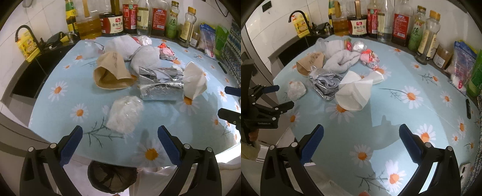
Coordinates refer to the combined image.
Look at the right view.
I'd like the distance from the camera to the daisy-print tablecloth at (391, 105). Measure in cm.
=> 18.3 cm
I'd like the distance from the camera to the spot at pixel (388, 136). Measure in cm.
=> 15.2 cm
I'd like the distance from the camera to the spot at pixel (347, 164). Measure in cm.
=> 13.2 cm
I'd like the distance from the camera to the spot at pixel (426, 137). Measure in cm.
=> 14.0 cm
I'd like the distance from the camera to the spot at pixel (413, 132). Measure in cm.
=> 15.1 cm
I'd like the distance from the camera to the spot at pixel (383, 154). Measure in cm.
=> 13.7 cm
